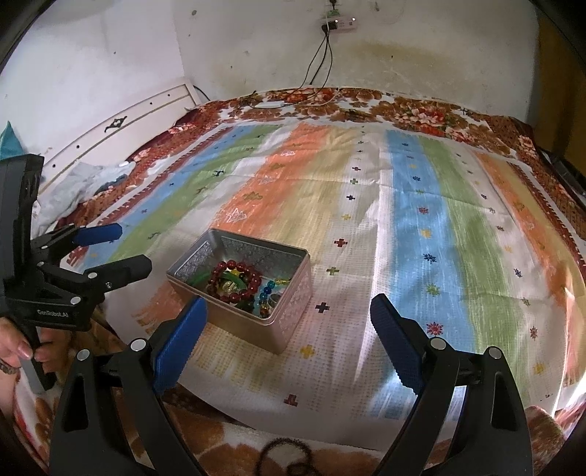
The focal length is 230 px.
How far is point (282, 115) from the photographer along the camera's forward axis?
0.892 meters

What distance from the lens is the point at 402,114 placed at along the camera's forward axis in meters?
0.767

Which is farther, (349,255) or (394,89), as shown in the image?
(394,89)

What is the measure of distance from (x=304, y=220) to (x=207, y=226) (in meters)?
0.176

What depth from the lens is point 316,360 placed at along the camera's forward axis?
20.6 centimetres

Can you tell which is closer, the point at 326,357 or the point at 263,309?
the point at 326,357

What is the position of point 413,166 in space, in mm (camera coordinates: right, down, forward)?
(302, -184, 482)

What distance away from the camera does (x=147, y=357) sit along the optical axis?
6.3 centimetres

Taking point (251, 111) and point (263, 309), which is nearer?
point (263, 309)

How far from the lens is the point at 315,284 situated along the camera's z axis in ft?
0.922

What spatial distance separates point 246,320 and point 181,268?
0.118 metres

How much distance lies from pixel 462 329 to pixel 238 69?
1.450 metres

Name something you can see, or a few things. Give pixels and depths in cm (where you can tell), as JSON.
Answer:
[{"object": "striped cloth", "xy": [421, 204], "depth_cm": 37.9}, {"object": "white headboard", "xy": [121, 124], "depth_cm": 76.6}, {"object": "dark red bead bracelet", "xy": [234, 275]}]

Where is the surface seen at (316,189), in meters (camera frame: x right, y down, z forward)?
(0.049, -0.100, 0.442)

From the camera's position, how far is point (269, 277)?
292 mm

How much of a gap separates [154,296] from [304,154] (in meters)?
0.487

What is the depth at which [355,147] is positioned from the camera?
1.898 feet

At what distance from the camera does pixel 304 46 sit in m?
0.820
